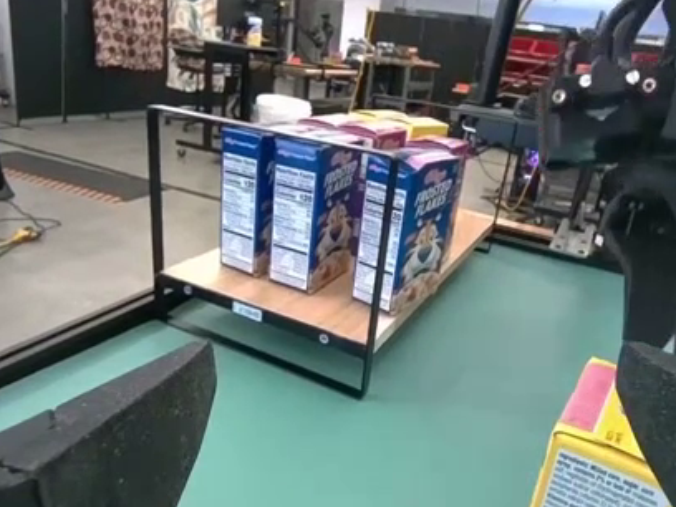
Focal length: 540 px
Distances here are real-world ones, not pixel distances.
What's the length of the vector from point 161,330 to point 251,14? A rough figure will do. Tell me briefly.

Roughly 3.9 meters.

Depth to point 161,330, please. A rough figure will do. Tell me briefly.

Depth: 0.4 meters.

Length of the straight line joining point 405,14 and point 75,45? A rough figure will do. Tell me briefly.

Estimated: 2.7 meters.

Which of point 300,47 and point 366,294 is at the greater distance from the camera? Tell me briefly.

The farther one is point 300,47.

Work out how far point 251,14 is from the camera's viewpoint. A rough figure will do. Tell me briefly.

I'd estimate 3.9 meters.

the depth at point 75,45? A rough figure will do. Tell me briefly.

I'd say 4.5 meters.

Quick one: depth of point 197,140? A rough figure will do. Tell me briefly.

4.7 meters, roughly.

